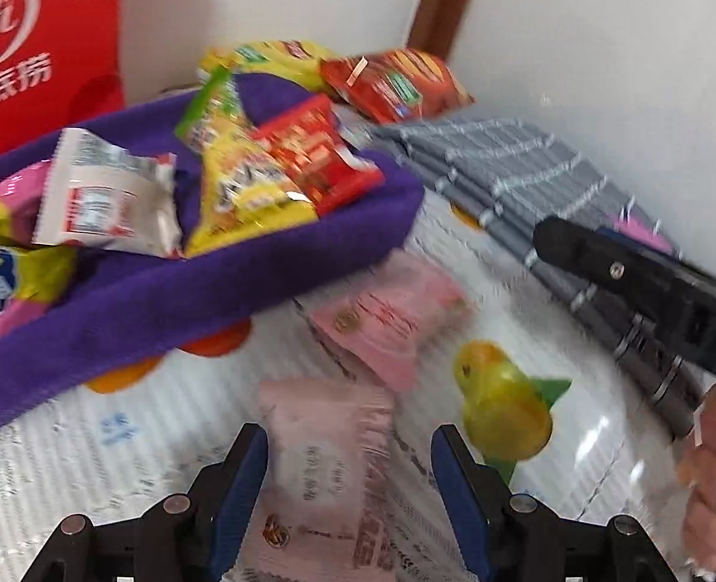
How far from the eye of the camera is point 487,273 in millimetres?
222

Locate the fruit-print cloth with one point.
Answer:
(25, 498)

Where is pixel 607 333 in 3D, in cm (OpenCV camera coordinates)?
(16.2, 2.2, 20.0)

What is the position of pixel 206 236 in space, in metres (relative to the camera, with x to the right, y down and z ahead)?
(-0.073, -0.028, 0.168)

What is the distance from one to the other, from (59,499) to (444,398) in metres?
0.17

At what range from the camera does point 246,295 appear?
0.505ft

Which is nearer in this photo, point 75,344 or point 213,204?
point 75,344

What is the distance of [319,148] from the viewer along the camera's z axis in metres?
0.19

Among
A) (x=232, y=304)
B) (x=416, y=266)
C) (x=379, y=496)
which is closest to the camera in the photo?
(x=379, y=496)

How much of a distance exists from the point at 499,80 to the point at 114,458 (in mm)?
641

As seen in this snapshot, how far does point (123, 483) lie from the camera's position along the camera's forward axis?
3.99 inches

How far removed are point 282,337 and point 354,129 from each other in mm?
247

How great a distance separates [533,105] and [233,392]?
0.56m

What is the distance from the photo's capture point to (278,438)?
109 millimetres

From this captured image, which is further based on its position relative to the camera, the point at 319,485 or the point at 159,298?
the point at 159,298

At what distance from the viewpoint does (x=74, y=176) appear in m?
0.13

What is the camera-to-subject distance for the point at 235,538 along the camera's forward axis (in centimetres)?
7.0

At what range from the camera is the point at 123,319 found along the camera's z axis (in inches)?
4.71
